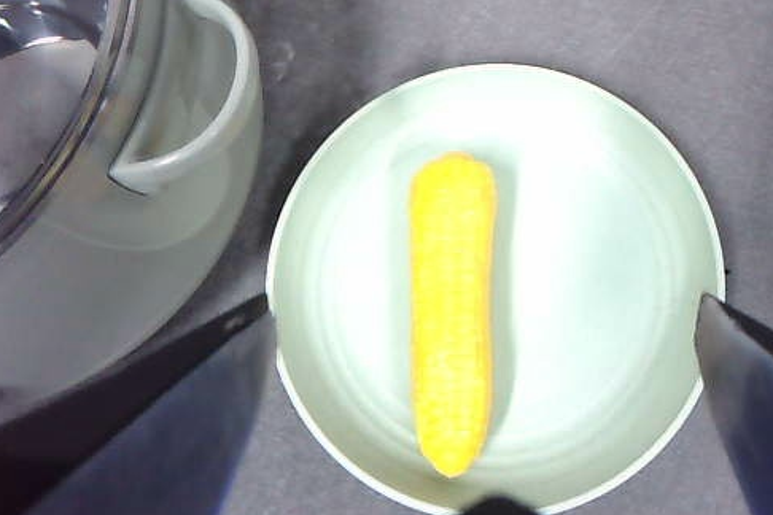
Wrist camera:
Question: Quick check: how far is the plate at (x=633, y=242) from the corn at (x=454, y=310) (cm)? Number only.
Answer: 9.5

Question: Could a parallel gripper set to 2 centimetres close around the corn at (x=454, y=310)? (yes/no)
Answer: no

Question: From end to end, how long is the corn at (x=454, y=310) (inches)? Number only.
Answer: 5.4

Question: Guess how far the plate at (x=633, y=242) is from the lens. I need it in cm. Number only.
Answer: 33.9

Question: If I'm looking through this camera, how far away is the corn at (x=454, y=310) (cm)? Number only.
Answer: 29.9

